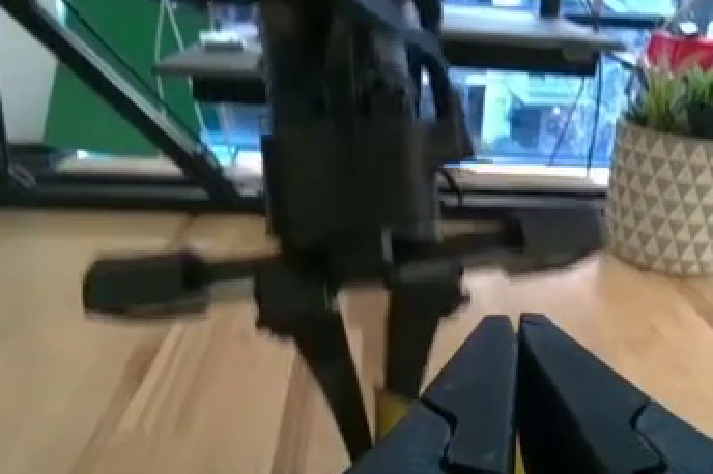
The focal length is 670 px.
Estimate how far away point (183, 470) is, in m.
0.341
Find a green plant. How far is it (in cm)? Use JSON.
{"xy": [695, 102], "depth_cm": 58.9}
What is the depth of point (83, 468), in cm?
33.7
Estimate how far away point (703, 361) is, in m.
0.479
